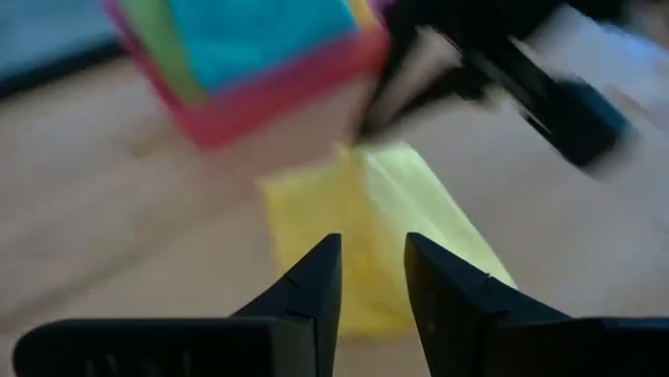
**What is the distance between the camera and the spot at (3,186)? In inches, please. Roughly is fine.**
The spot at (3,186) sits about 11 in away.

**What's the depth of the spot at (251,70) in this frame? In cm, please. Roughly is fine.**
30 cm from the camera.

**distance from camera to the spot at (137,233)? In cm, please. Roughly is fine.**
Looks like 27 cm.

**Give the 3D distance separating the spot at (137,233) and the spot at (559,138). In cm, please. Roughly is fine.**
I get 30 cm.

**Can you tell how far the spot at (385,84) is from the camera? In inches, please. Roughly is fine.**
The camera is 7 in from the spot at (385,84).

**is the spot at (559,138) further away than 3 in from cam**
yep

